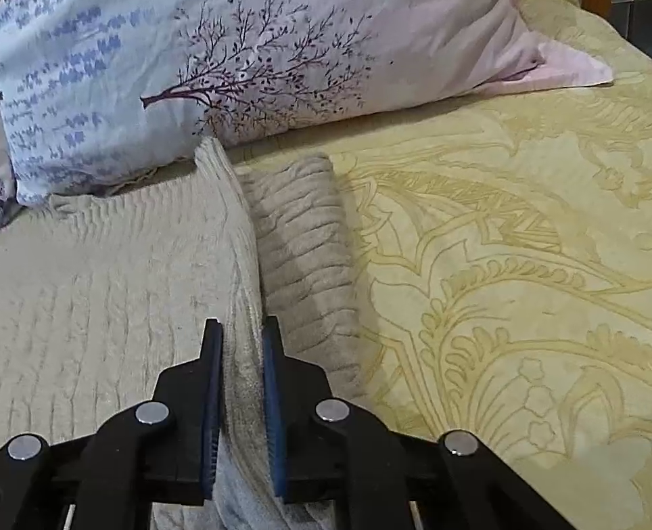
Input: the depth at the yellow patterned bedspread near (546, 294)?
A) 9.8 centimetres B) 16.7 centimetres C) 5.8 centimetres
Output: B)
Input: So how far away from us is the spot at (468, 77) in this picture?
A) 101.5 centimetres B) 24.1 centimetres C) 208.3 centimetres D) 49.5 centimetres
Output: B)
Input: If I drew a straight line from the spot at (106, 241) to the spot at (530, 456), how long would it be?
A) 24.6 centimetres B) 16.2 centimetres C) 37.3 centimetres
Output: A)
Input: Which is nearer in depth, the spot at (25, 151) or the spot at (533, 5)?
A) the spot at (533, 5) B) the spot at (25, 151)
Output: B)
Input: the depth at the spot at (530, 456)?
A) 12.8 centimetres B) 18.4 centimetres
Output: A)
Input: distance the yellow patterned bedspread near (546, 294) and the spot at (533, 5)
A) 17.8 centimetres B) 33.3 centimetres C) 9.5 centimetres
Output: B)
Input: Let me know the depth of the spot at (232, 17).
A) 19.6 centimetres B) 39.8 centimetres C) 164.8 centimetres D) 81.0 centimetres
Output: A)
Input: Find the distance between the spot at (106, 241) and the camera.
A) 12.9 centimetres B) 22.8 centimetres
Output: B)
